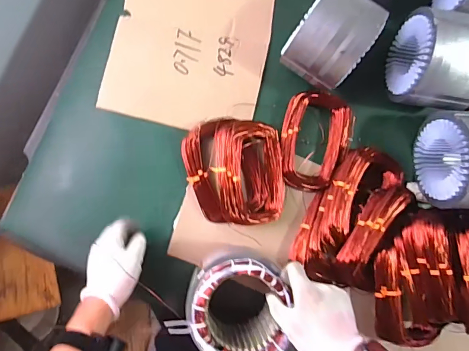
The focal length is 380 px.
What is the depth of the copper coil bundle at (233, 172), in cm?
65.3
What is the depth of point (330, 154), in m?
0.66
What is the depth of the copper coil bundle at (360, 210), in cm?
63.3
